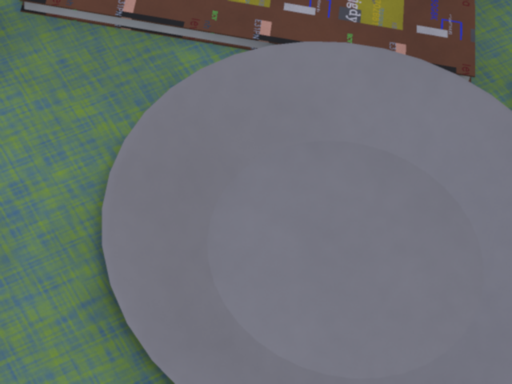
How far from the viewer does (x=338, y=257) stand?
0.549 meters

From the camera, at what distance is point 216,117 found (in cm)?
57.6

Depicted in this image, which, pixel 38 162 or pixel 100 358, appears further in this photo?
pixel 38 162

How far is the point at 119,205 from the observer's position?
0.529 metres

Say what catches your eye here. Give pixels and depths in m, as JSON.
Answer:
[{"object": "plate", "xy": [317, 222], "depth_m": 0.560}]

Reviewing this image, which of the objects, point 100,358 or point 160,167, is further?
point 160,167

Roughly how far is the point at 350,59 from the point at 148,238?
152 millimetres

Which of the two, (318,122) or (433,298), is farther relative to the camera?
(318,122)

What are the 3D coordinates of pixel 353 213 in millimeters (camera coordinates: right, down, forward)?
(48, 10, 566)

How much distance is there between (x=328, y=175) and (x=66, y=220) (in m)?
0.132

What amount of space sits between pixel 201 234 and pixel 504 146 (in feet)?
0.533

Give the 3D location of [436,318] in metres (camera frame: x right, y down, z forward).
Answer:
(0.084, 0.059, 0.536)

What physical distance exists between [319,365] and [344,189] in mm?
100

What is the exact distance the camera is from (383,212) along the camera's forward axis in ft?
1.864

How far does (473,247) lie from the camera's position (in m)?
0.562

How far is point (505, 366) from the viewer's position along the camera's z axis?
0.515 m

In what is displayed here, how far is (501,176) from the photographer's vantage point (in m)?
0.579

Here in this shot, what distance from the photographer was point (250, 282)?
0.535 m
